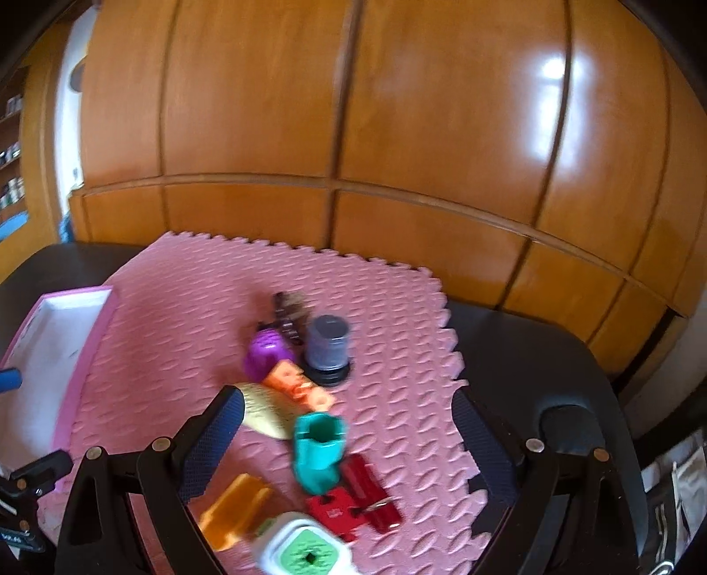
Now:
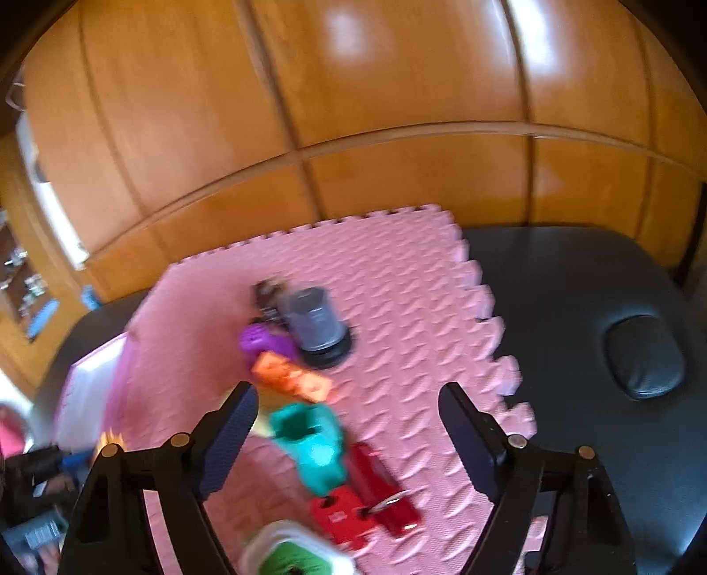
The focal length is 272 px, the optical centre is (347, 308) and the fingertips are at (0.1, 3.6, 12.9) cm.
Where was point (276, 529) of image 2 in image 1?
[293, 519]
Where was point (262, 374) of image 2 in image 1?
[279, 379]
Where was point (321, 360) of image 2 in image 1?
[323, 379]
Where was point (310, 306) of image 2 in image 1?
[334, 333]
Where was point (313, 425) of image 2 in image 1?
[339, 433]
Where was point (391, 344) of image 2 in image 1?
[381, 380]
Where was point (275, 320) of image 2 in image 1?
[290, 332]
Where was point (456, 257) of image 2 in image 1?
[440, 322]
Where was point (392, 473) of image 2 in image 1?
[379, 483]
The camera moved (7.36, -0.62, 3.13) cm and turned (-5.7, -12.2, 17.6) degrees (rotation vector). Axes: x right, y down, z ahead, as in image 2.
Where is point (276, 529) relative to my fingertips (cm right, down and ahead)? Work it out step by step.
In image 1: (293, 519)
Lens distortion: too large to triangulate
Depth ≈ 11.0 cm
Right of the camera ≈ -4.0 cm
Down from the camera ≈ 12.3 cm
From the fingertips = (right, down, depth) − fingertips = (-4.0, 12.3, 11.0) − (0.1, 3.6, 12.9) = (-4.1, 8.7, -1.9) cm
Between the fingers? no
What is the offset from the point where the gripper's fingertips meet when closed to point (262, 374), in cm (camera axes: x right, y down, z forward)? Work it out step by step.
In image 1: (279, 379)
Lens distortion: small
Corrected for the turn = (279, 379) rotated by (5.7, 12.2, -17.6) degrees = (358, 358)
Shift in x = 358 − 262 = 96 px
Pixels from centre = 358 − 347 = 11 px
Depth = (focal length × move right − pixels from centre × move ahead) / shift = (272 × 7.36 − 11 × 3.13) / 96 = (2001.92 − 34.43) / 96 = 1967.49 / 96 = 20.5 cm
Right of the camera ≈ -6.8 cm
Down from the camera ≈ 5.2 cm
From the fingertips = (right, down, depth) − fingertips = (-6.8, 5.2, 20.5) − (0.1, 3.6, 12.9) = (-6.9, 1.6, 7.6) cm
Between the fingers? no
